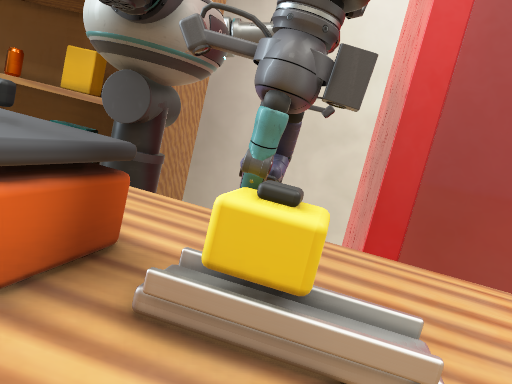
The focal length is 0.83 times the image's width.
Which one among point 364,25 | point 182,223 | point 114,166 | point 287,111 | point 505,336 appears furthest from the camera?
point 364,25

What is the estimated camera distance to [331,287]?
30.6 cm

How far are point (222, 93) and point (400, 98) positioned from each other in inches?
87.32

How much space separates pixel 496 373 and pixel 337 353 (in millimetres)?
113

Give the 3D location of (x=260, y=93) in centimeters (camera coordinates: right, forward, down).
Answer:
(0.2, 22.4, -5.1)

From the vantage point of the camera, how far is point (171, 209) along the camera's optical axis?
429 mm

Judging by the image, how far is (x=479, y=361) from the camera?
23.9cm

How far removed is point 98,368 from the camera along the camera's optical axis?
152 mm

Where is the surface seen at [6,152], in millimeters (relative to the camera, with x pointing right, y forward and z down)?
(-98, 168, -15)

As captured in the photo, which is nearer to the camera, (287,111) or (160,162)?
(287,111)

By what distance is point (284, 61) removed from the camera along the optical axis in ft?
0.69

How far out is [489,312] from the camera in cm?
34.0

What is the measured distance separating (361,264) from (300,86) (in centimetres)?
22.8

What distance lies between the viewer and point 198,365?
169 mm

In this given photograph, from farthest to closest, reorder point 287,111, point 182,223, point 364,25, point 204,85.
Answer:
point 364,25 → point 204,85 → point 182,223 → point 287,111

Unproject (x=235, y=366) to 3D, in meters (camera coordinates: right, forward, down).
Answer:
(-0.008, 0.174, 0.071)

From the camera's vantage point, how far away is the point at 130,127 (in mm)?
755

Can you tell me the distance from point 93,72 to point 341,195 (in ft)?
5.30

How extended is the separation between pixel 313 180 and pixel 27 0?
182.1 cm

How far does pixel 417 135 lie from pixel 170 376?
0.55 metres

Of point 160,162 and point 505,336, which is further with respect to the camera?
point 160,162

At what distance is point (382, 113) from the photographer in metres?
1.03

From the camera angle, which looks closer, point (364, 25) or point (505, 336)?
point (505, 336)
